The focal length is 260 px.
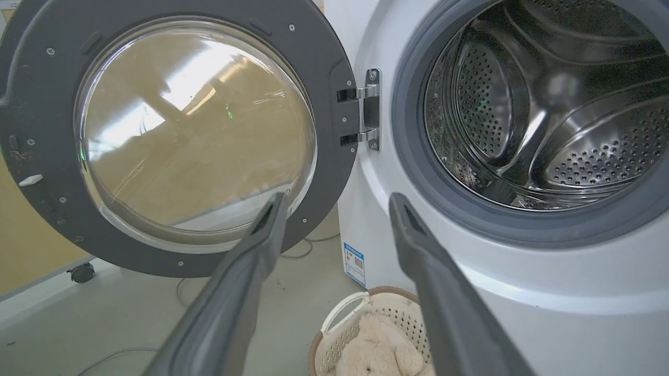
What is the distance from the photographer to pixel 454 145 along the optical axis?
2.329 feet

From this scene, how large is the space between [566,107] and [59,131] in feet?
2.858

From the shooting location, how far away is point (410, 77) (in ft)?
1.249

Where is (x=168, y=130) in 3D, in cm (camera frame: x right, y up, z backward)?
(-21.0, 7.2, -32.3)

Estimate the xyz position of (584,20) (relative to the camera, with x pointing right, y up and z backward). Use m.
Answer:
(0.477, 0.317, -0.451)

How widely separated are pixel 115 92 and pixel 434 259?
0.383m

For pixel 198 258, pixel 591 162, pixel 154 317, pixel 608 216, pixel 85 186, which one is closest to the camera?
pixel 608 216

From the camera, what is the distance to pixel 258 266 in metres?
0.082

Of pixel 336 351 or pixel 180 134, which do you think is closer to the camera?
pixel 180 134

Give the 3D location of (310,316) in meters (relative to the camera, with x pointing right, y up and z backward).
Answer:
(-0.056, -0.328, -0.641)

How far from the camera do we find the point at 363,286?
26.22 inches

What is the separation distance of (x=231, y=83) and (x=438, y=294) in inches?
13.60

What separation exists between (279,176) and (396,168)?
208mm

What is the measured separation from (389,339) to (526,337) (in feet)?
0.678

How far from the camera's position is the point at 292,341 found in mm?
588

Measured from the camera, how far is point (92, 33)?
26.5 centimetres

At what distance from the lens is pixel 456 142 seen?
714 mm

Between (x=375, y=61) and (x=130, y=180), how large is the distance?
0.397 m

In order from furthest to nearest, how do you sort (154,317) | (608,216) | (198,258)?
(154,317), (198,258), (608,216)

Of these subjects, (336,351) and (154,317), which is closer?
(336,351)

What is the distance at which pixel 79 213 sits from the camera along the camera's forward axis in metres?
0.326

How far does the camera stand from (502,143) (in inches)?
25.73

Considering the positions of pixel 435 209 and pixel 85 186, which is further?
pixel 435 209
